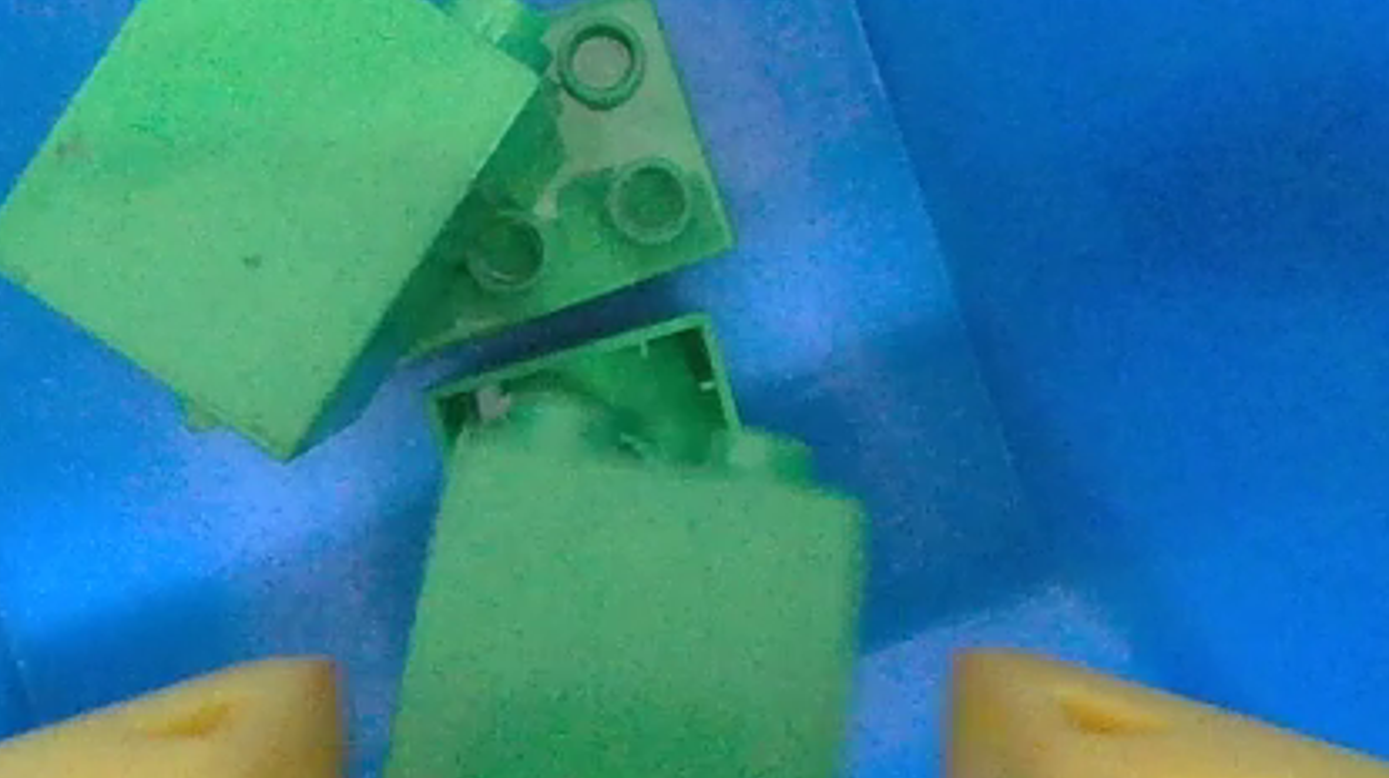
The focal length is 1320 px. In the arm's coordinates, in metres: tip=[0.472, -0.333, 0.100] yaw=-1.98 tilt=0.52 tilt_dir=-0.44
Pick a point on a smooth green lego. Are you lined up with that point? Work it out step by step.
Smooth green lego: pixel (622, 652)
Where the gripper would land: (638, 728)
Error right in the picture ≈ -0.001 m
Error up in the picture ≈ 0.005 m
Picture right, in the arm's axes = (cos(yaw), sin(yaw)) = (cos(-1.98), sin(-1.98)) = (-0.398, -0.917)
Picture up, in the arm's axes = (-sin(yaw), cos(yaw)) = (0.917, -0.398)
Move = error right × picture right + error up × picture up = -0.001 × (-0.398, -0.917) + 0.005 × (0.917, -0.398) = (0.005, -0.001) m
Target = tip + move = (0.472, -0.333) + (0.005, -0.001) = (0.477, -0.334) m
Length of the move = √(0.005² + (-0.001)²) = 0.005 m
Lined up (within 0.02 m)? 0.005 < 0.02, so yes
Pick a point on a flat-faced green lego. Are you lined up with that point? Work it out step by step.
Flat-faced green lego: pixel (253, 199)
Where the gripper would land: (638, 728)
Error right in the picture ≈ -0.031 m
Error up in the picture ≈ 0.039 m
Picture right, in the arm's axes = (cos(yaw), sin(yaw)) = (cos(-1.98), sin(-1.98)) = (-0.398, -0.917)
Picture up, in the arm's axes = (-sin(yaw), cos(yaw)) = (0.917, -0.398)
Move = error right × picture right + error up × picture up = -0.031 × (-0.398, -0.917) + 0.039 × (0.917, -0.398) = (0.048, 0.013) m
Target = tip + move = (0.472, -0.333) + (0.048, 0.013) = (0.520, -0.320) m
Length of the move = √(0.048² + 0.013²) = 0.050 m
Lined up (within 0.02 m)? 0.050 ≥ 0.02, so no
